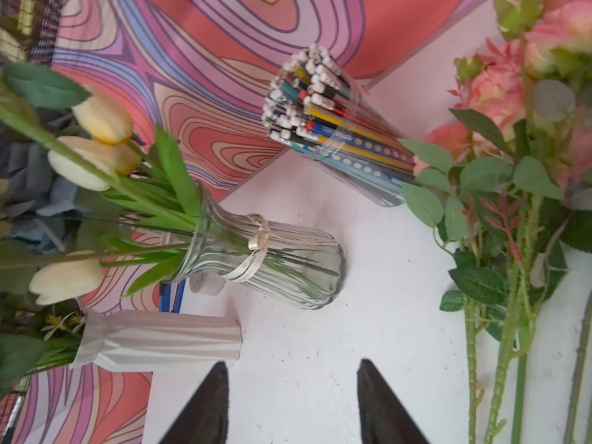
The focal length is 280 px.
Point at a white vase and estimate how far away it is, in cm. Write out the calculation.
Location: (131, 340)
Edges: (81, 341), (241, 341)
Size in the image = 241 - 81 = 160 px
Physical size ~ 23.6 cm
Distance from the camera = focal length * physical size / size in the image = 280 * 23.6 / 160 = 41.3 cm
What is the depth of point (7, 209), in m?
0.216
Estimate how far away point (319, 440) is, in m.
0.343
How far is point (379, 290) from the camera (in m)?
0.340
